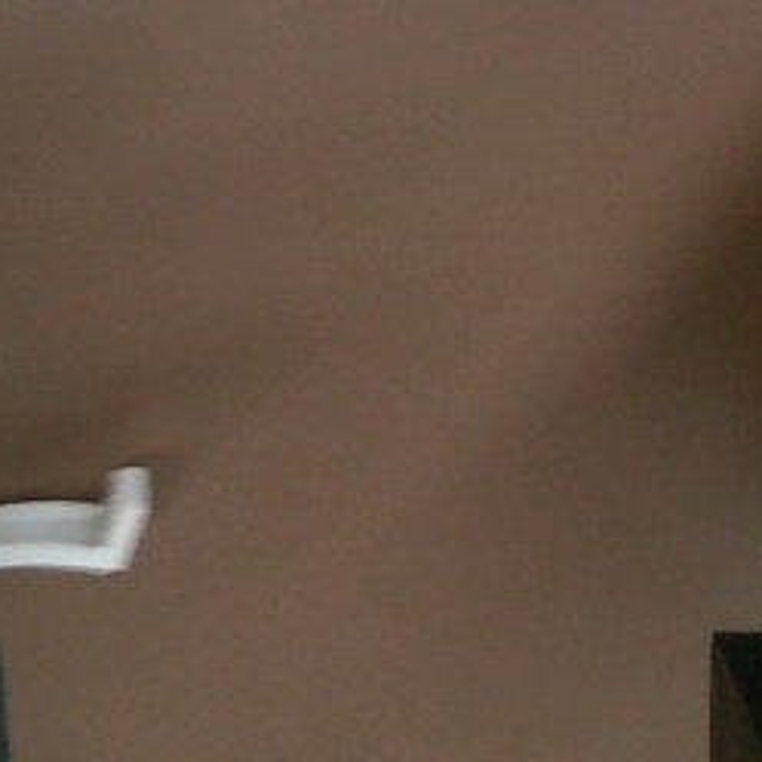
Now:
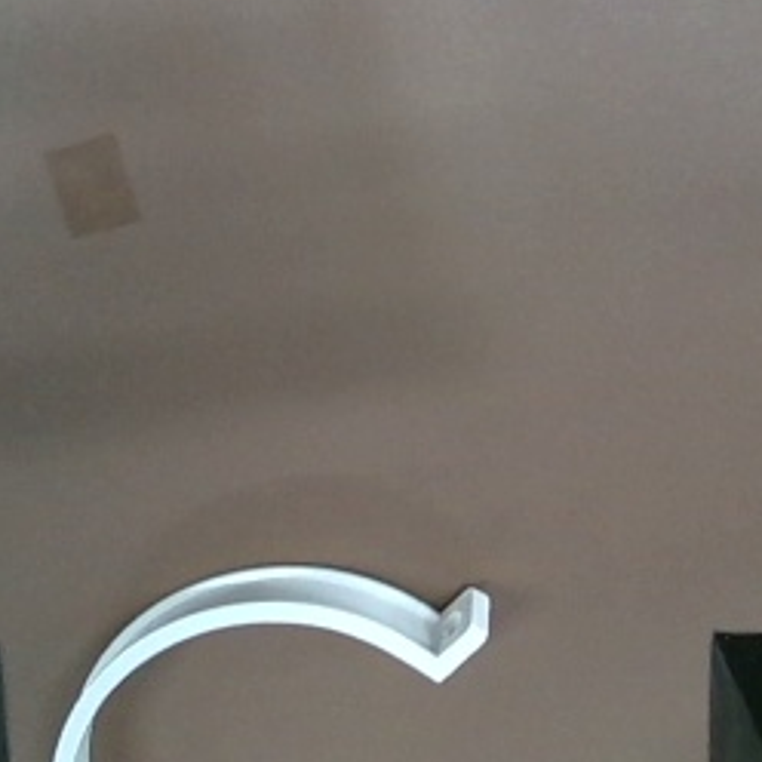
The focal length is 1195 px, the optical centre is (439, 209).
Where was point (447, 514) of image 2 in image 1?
[57, 408]
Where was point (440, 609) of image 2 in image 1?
[99, 500]
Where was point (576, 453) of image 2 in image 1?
[158, 294]
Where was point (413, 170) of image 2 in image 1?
out of view
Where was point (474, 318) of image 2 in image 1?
out of view
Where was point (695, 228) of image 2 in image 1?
[172, 22]
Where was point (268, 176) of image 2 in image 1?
out of view
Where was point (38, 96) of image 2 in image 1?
out of view
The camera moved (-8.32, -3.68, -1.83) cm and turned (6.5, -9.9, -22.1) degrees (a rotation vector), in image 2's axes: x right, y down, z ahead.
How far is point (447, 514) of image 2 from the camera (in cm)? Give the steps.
Same point in image 1: (57, 408)
Lens distortion: small
Corrected for the turn = (57, 408) rotated by (-6.5, 9.9, 22.1) degrees = (195, 418)
Shift in x = 195 - 447 = -252 px
Pixels from centre = 195 - 439 = -244 px
Depth = (focal length * move right - pixels from centre * move ahead) / shift = (1195 * (-8.32) - (-244) * (-1.83)) / (-252) = (-9942.4 - 446.52) / (-252) = -10388.92 / (-252) = 41.2 cm
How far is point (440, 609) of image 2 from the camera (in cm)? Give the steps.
Same point in image 1: (99, 500)
Lens distortion: small
Corrected for the turn = (99, 500) rotated by (-6.5, 9.9, 22.1) degrees = (195, 519)
Shift in x = 195 - 440 = -245 px
Pixels from centre = 195 - 439 = -244 px
Depth = (focal length * move right - pixels from centre * move ahead) / shift = (1195 * (-8.32) - (-244) * (-1.83)) / (-245) = (-9942.4 - 446.52) / (-245) = -10388.92 / (-245) = 42.4 cm
